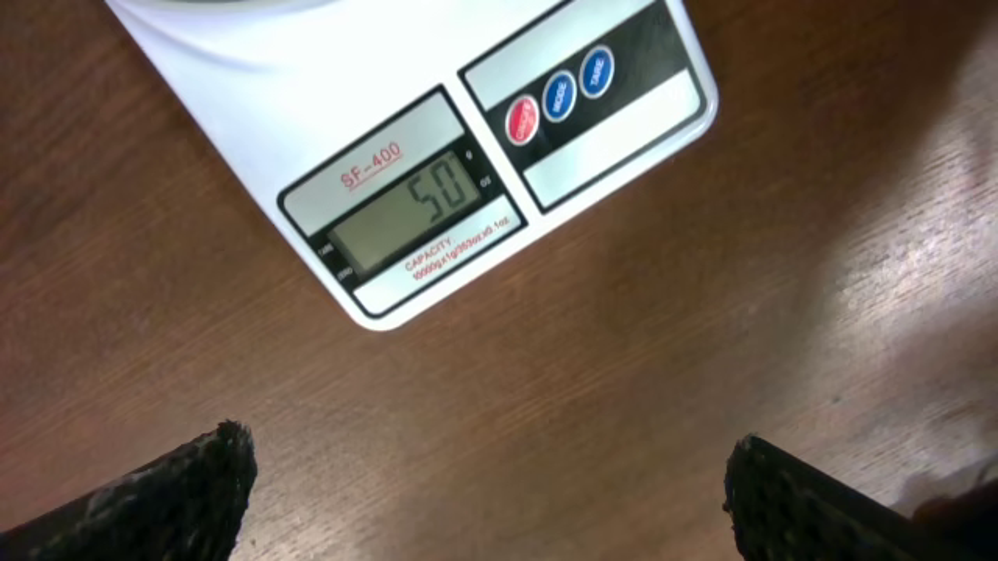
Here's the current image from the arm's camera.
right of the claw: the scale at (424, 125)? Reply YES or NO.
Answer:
NO.
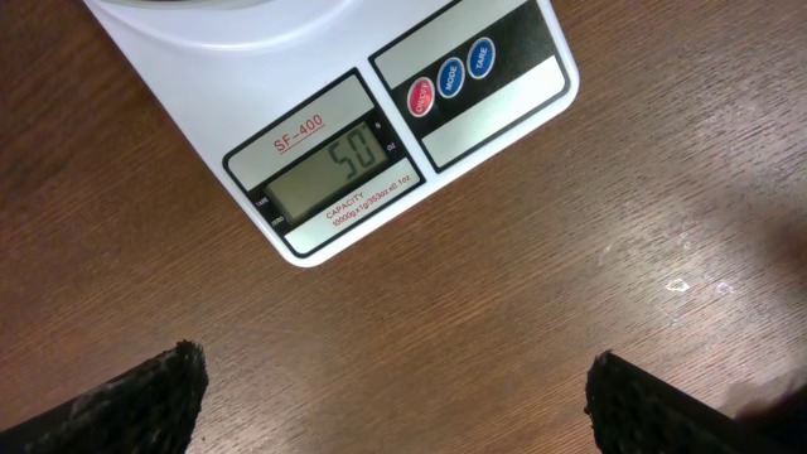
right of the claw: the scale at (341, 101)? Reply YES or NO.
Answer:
NO.
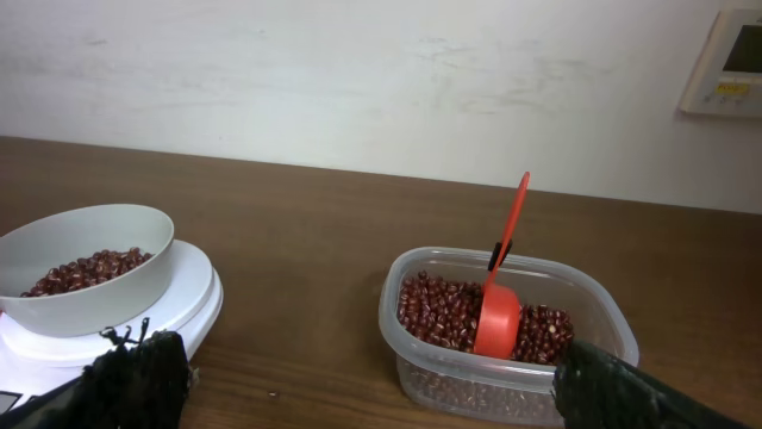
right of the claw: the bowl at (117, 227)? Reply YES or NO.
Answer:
NO.
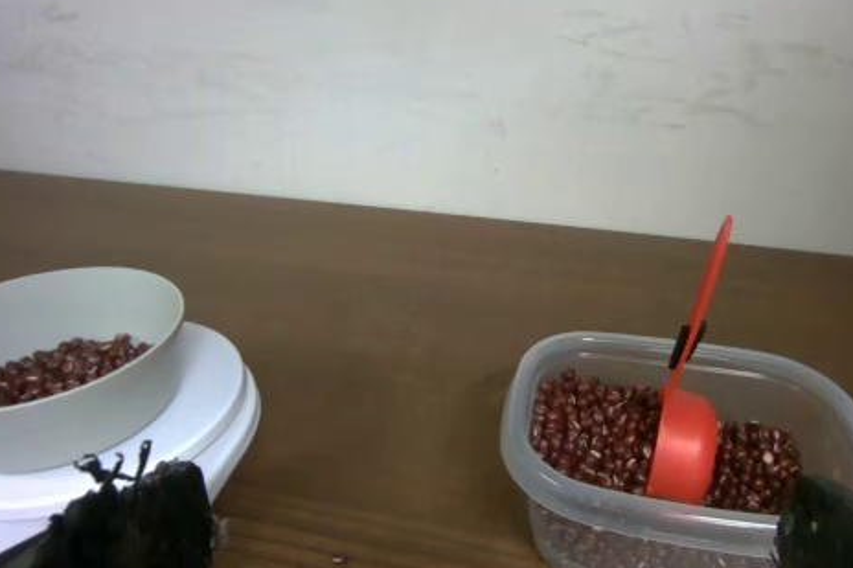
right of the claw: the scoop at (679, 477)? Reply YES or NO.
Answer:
YES.
